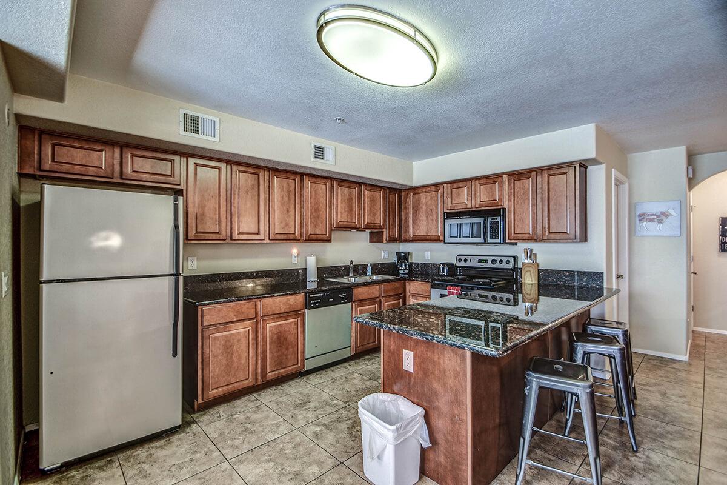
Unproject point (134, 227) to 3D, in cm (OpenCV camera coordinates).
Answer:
(-155, -10, 235)

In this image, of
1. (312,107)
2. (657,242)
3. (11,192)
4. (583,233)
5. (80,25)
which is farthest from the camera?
(657,242)

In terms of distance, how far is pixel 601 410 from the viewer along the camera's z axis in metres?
2.84

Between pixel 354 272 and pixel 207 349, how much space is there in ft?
7.48

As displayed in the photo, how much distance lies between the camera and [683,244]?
402 cm

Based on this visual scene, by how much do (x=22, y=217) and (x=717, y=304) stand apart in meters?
8.28

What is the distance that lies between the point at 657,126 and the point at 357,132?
2845 mm

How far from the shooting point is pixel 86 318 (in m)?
2.17

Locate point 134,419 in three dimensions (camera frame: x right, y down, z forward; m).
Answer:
(-1.55, 1.20, 2.35)

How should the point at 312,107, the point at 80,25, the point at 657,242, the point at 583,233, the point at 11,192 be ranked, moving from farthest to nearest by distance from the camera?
the point at 657,242, the point at 583,233, the point at 312,107, the point at 11,192, the point at 80,25

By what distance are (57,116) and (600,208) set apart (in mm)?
4531

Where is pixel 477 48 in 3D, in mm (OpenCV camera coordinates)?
(648, -1098, 1967)

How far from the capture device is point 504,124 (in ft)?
10.7

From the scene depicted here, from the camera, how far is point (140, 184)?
273cm

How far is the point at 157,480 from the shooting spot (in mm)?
2029

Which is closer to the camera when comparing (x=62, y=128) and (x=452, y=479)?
(x=452, y=479)

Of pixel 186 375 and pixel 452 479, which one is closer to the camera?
pixel 452 479

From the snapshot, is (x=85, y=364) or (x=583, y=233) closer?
(x=85, y=364)

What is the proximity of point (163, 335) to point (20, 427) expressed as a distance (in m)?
1.06

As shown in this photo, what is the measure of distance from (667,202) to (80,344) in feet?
19.1

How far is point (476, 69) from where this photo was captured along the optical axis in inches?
87.1

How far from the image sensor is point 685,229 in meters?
4.00

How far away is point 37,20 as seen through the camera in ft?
4.59
